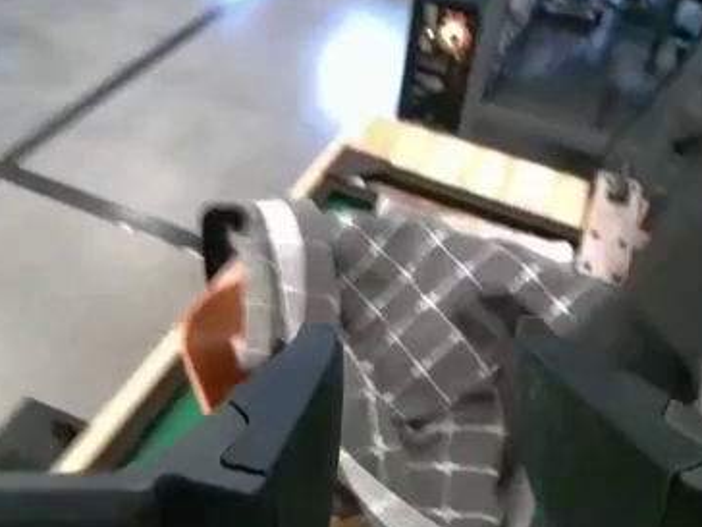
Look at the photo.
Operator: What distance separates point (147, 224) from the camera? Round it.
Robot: 185 centimeters
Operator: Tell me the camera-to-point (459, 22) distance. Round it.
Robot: 203 centimeters
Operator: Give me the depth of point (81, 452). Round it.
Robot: 48 centimeters
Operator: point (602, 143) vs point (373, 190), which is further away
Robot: point (602, 143)
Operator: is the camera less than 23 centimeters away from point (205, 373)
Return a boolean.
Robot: false
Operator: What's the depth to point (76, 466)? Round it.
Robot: 47 centimeters
